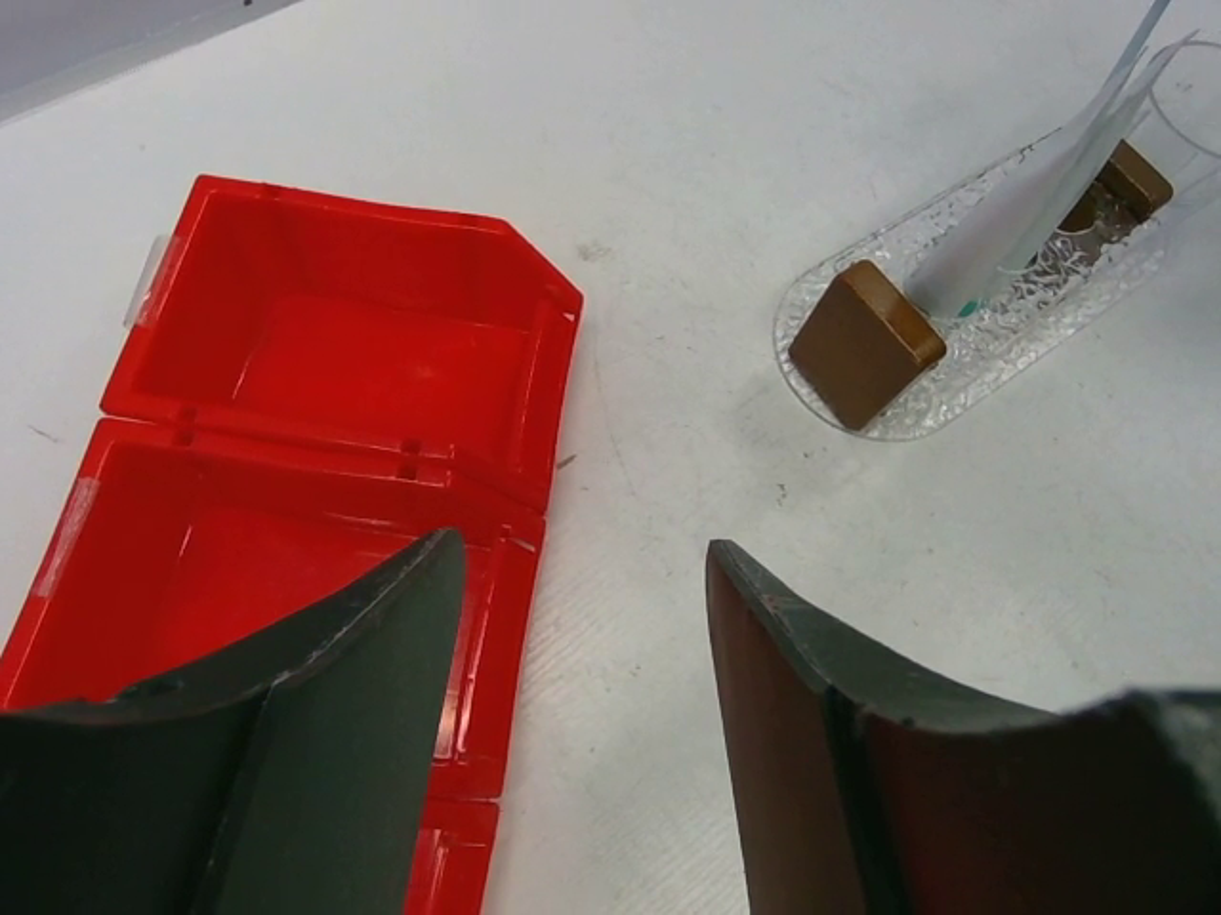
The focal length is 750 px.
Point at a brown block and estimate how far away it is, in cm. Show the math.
Position in the image: (867, 342)
Opposite edges: (821, 300), (901, 389)
Size in the image = √((901 - 821)² + (389 - 300)²) = 120 px
Real size ≈ 5.7 cm
Depth = focal length · real size / size in the image = 750 · 5.7 / 120 = 35.6 cm
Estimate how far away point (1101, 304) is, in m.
0.450
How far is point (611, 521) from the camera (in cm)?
37.7
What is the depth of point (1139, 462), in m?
0.416
